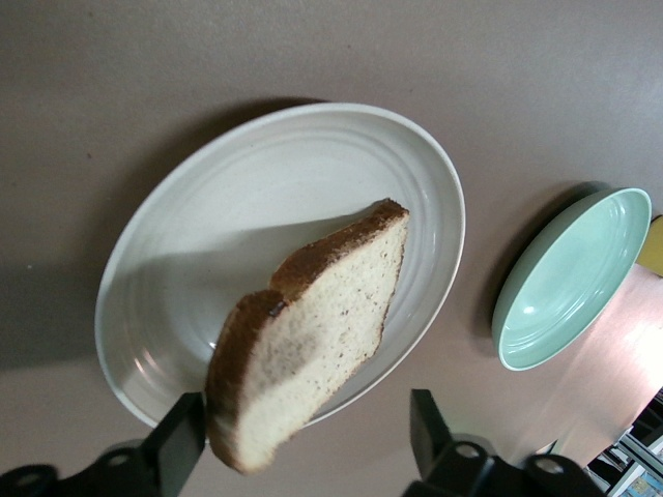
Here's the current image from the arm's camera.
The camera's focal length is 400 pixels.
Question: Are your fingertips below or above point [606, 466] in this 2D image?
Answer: above

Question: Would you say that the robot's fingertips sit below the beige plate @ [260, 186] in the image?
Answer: yes

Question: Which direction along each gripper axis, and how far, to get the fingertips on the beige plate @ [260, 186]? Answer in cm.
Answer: left by 2.3, up by 9.0, forward by 2.5

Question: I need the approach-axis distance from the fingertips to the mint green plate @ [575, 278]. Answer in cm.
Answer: 24.9

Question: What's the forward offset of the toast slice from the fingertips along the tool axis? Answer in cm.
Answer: 0.7

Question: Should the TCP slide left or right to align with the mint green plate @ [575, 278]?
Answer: right

